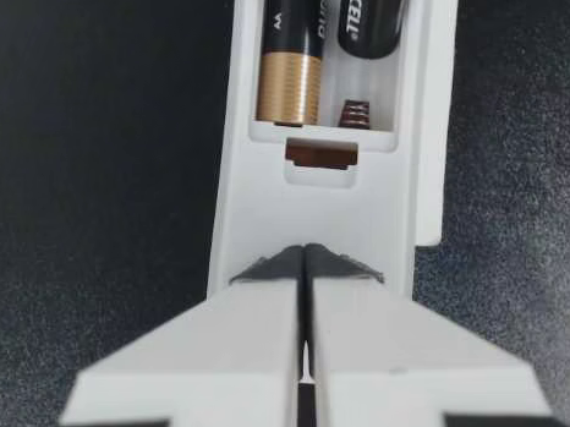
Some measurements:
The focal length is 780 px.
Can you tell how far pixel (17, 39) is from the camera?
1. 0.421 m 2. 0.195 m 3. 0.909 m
2.
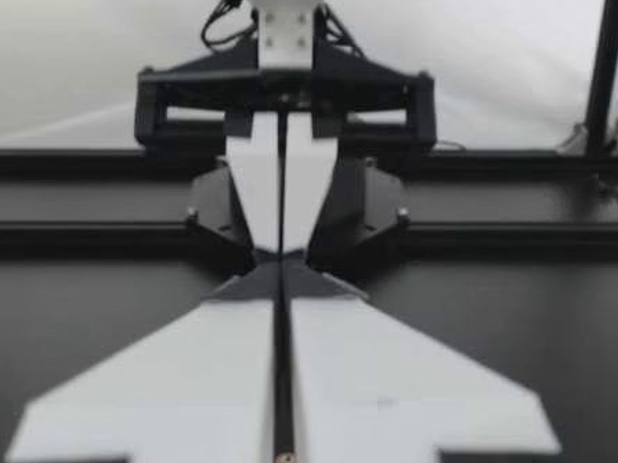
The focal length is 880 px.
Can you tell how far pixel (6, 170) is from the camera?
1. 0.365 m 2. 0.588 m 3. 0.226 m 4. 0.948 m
4.
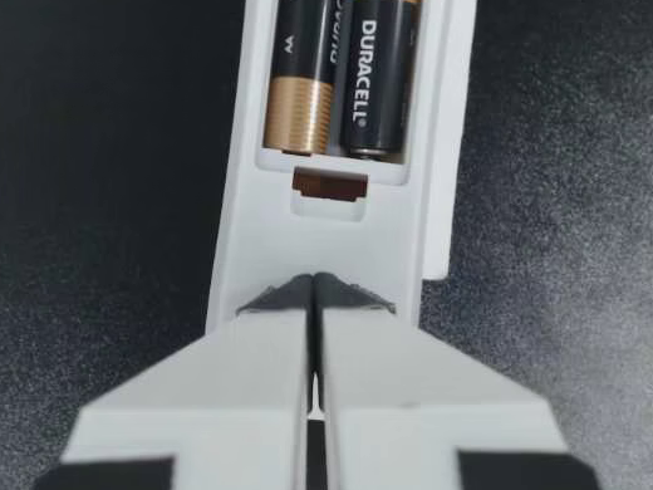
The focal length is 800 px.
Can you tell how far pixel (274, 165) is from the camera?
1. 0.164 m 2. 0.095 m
1.
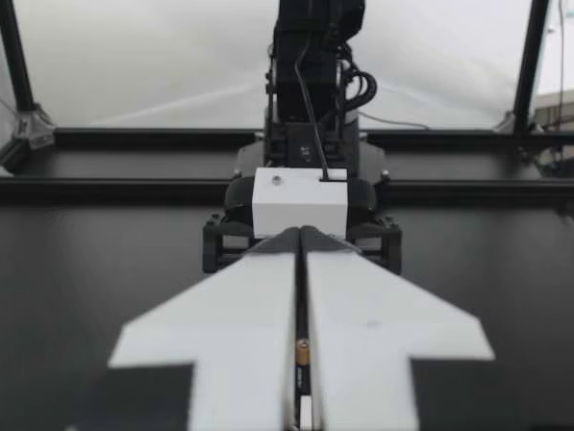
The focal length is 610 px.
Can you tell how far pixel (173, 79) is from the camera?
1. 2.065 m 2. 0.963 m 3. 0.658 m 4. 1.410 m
2.
